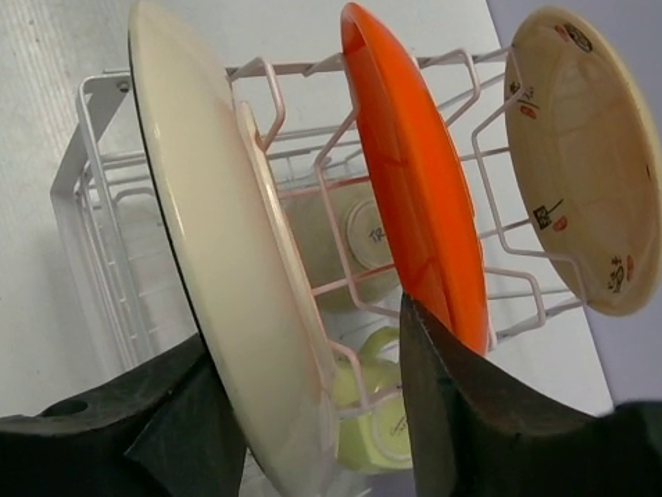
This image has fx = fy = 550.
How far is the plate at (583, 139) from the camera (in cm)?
24.3
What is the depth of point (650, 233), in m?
0.21
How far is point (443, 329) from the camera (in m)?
0.12
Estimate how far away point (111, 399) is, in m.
0.08
